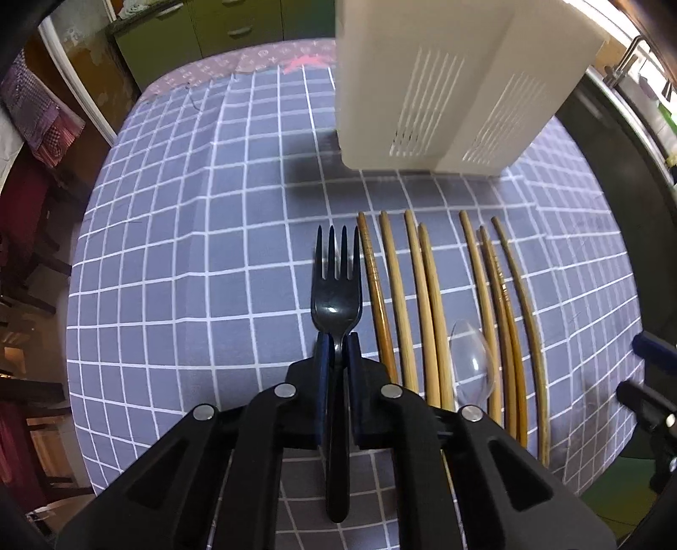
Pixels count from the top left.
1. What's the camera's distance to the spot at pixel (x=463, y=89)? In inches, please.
3.3in, roughly.
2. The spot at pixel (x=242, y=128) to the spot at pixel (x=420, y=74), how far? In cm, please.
I get 16.5cm.
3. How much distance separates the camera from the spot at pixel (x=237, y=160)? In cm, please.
That's 17.7cm.
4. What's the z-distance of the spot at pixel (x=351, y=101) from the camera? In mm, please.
Approximately 98mm.
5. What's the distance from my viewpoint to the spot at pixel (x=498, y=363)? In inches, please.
Around 5.5in.
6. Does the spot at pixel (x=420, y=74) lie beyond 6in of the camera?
No
